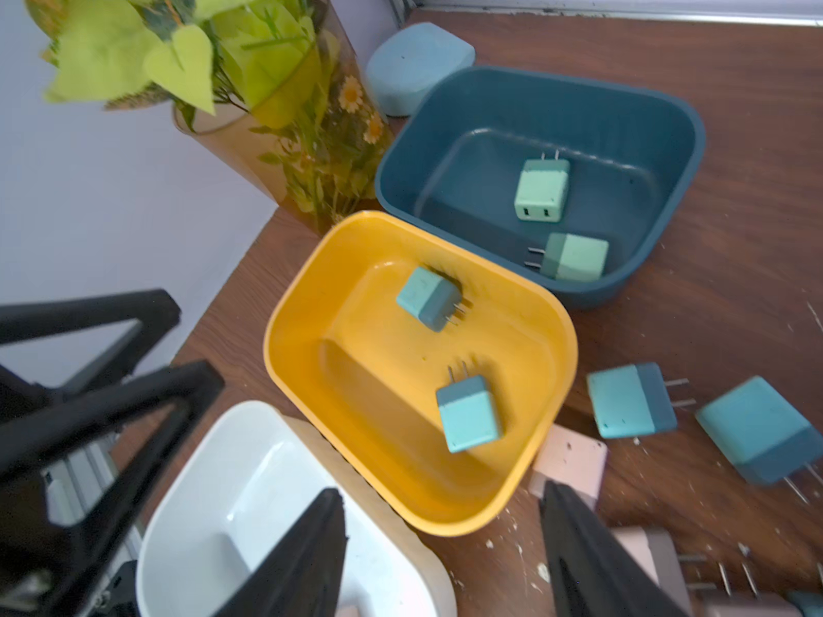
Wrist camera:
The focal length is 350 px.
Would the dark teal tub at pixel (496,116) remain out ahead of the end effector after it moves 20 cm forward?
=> yes
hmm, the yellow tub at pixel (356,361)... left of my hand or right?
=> left
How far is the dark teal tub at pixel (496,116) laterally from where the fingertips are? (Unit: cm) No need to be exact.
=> 6 cm to the right
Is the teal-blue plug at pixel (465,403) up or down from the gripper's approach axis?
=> down
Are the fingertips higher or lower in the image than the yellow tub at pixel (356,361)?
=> lower
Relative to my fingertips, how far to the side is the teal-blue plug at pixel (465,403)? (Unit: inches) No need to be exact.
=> 1 in to the right
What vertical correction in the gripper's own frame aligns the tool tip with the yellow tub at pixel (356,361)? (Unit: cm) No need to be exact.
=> 11 cm down
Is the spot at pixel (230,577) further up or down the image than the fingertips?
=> down
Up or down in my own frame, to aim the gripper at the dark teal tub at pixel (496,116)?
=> up
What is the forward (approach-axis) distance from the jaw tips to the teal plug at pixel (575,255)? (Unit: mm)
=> around 209 mm
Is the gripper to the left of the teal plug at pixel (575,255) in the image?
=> yes
